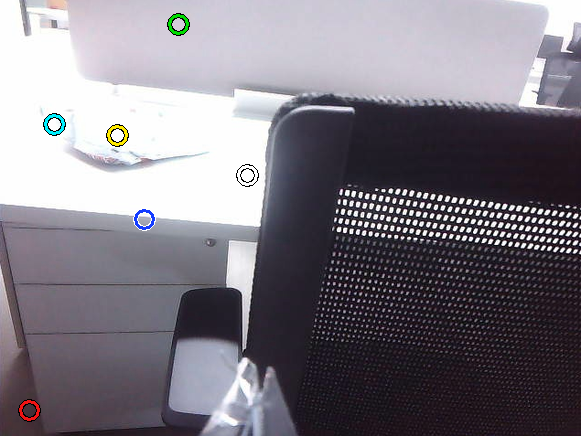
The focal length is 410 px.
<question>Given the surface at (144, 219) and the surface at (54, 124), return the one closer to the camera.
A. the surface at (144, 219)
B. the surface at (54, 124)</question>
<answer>A. the surface at (144, 219)</answer>
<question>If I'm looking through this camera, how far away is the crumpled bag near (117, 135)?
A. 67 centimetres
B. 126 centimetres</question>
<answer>A. 67 centimetres</answer>
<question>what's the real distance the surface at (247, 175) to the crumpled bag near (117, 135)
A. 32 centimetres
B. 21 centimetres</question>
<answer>B. 21 centimetres</answer>
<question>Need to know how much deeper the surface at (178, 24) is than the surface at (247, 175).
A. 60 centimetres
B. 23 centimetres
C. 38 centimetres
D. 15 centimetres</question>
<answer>C. 38 centimetres</answer>
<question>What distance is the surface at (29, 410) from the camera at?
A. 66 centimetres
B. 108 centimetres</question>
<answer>B. 108 centimetres</answer>
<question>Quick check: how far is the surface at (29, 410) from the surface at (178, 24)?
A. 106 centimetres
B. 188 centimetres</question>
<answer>A. 106 centimetres</answer>
